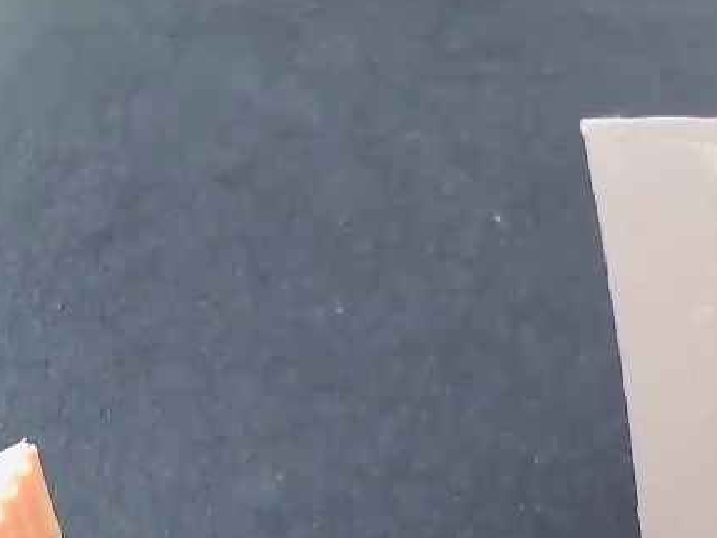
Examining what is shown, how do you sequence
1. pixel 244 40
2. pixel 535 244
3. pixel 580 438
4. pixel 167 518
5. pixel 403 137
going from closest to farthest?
1. pixel 167 518
2. pixel 580 438
3. pixel 535 244
4. pixel 403 137
5. pixel 244 40

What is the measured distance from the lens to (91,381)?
304 millimetres

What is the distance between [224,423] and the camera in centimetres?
29.8

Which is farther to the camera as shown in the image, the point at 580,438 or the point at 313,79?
the point at 313,79

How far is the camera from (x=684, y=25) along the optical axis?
1.446ft

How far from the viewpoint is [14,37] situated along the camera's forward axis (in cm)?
41.0

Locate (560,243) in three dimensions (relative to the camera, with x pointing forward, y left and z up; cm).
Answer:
(34.9, -7.8, 1.0)

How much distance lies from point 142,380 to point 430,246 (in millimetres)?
117

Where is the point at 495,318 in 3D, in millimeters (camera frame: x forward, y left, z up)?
(327, -49, -17)

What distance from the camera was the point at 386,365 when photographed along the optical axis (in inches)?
12.37

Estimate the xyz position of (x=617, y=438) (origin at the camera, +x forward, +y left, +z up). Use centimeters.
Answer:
(30.1, -8.8, -5.7)

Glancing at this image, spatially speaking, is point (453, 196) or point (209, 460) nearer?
point (209, 460)

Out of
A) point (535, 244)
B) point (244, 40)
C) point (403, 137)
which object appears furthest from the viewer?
point (244, 40)

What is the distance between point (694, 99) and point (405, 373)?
0.21m

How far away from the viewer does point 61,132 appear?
372mm

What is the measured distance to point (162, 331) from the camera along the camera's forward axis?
0.32m

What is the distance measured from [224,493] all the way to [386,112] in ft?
0.59

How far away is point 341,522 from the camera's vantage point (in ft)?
0.92

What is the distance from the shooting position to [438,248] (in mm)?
345

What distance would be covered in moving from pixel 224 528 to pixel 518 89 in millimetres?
232

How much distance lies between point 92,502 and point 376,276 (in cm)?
13.0

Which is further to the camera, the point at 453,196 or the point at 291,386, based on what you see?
the point at 453,196
